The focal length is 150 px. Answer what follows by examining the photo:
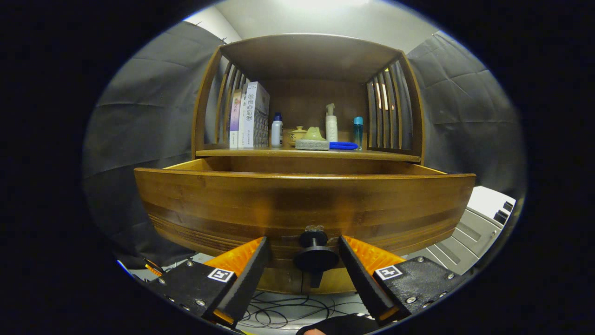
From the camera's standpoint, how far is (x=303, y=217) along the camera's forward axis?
136 mm

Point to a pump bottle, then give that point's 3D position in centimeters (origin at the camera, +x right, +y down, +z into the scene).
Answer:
[331, 123], at (10.9, -20.8, 52.0)

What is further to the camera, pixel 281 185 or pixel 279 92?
pixel 279 92

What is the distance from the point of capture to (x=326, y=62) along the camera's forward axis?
1.316ft

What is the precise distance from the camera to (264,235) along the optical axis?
5.57 inches

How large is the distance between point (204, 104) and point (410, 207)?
45.6cm

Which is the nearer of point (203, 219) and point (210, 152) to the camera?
point (203, 219)

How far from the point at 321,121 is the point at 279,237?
56.8 cm

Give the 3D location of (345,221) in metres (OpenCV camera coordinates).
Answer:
(0.043, 0.053, 0.137)

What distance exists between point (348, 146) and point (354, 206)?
36.1 centimetres

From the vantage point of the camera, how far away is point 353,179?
127mm

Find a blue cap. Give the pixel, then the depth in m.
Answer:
(278, 117), 0.482 m

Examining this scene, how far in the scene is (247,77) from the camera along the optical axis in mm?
493

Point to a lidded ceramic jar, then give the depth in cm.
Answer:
(296,135), 49.1 cm

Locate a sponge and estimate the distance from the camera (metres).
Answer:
(312, 144), 0.301 metres

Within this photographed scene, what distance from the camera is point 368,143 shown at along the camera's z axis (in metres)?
0.592

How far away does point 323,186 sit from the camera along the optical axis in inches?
5.05

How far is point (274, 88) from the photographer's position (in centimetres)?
56.3

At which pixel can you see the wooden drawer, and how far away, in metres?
(302,204), 0.133 metres

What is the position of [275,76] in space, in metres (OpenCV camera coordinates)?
(-0.110, -0.477, 0.516)

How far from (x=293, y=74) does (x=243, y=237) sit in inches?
26.20

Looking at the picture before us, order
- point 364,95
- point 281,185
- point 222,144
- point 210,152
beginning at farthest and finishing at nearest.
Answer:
point 364,95, point 222,144, point 210,152, point 281,185

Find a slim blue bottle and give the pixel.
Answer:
(357, 131)
